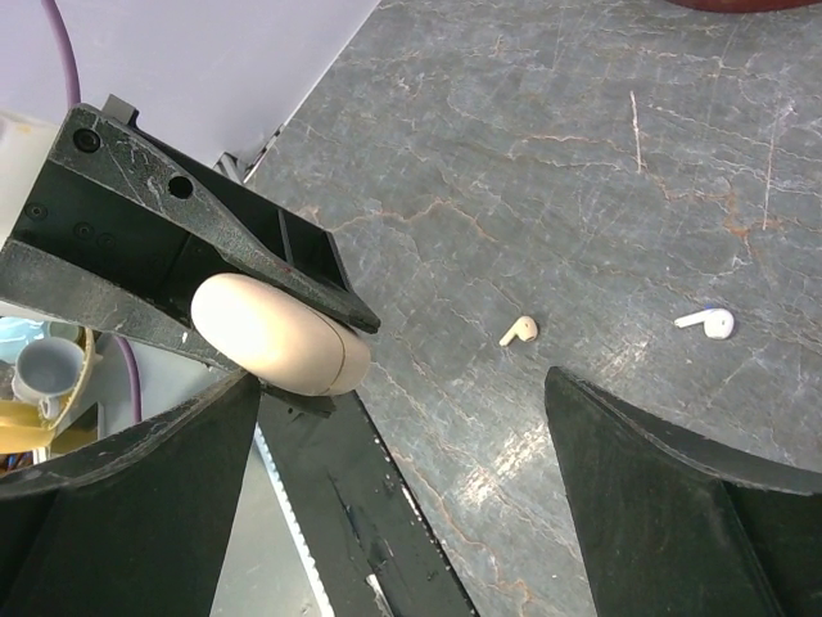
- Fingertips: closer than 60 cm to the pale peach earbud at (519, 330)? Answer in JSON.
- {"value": true}
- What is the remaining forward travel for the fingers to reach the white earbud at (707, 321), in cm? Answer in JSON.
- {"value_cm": 10.7}
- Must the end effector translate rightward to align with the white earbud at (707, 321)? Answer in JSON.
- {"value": true}
